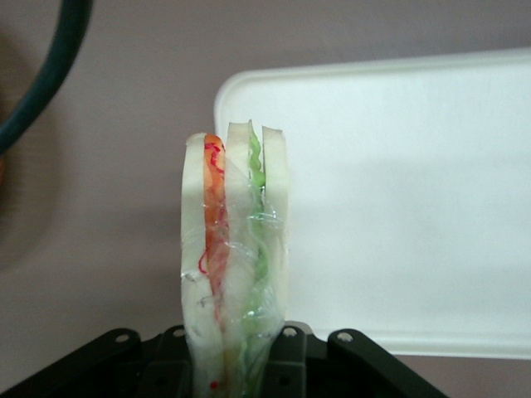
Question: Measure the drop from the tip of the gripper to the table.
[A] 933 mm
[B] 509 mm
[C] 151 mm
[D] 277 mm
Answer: [C] 151 mm

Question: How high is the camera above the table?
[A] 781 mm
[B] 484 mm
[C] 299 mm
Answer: [C] 299 mm

